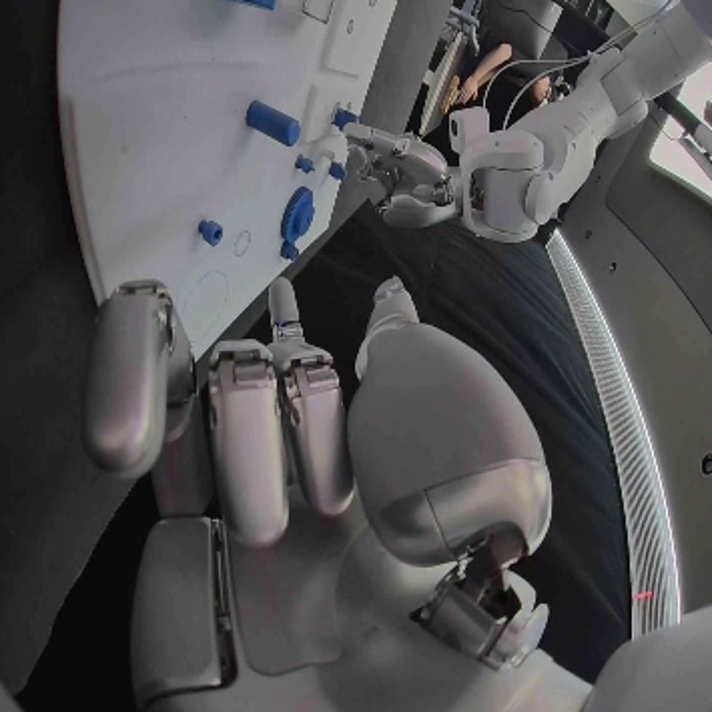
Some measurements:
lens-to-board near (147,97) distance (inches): 3.0
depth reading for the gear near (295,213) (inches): 11.6
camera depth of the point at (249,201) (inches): 8.2
